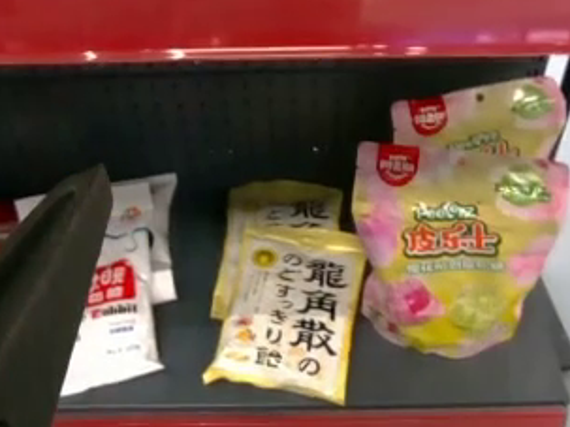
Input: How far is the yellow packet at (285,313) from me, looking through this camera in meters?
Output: 0.604 meters from the camera.
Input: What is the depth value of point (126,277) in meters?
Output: Around 0.620 meters.
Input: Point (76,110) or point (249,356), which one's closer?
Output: Point (249,356) is the nearer one.
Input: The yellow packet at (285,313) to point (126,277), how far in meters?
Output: Approximately 0.162 meters.
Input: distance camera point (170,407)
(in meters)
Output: 0.567 meters or so.
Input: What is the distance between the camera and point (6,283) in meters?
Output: The camera is 0.092 meters from point (6,283).
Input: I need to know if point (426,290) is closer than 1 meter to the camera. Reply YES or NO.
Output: YES
